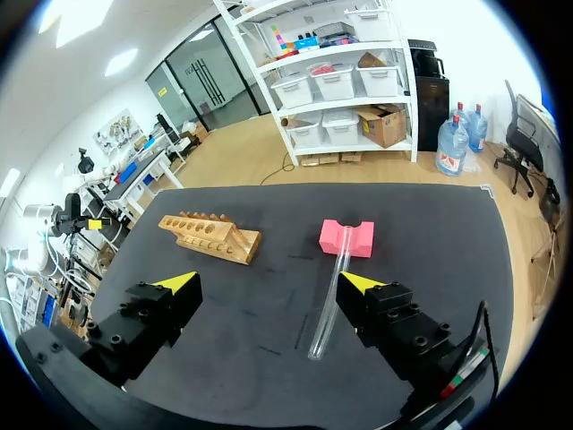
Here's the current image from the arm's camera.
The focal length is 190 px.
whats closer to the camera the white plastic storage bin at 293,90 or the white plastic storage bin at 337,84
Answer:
The white plastic storage bin at 337,84
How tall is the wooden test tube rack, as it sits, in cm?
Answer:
Roughly 8.6 centimeters
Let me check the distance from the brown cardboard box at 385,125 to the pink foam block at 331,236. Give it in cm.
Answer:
Roughly 131.2 centimeters
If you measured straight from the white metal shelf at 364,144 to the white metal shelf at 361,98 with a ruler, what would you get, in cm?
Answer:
Roughly 41.3 centimeters
